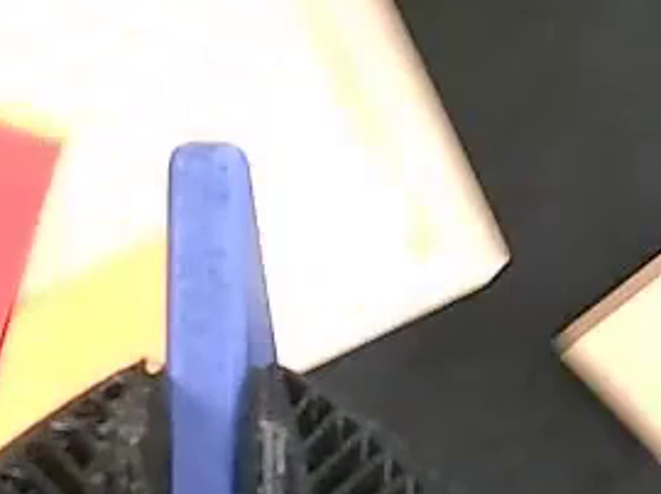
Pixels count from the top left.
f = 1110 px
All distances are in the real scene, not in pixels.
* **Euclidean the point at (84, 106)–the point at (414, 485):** 12.0 centimeters
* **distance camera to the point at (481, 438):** 24.2 centimeters
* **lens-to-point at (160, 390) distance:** 12.8 centimeters
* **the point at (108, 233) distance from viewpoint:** 21.4 centimeters
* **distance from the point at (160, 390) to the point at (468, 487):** 13.3 centimeters
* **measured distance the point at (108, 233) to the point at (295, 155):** 3.9 centimeters
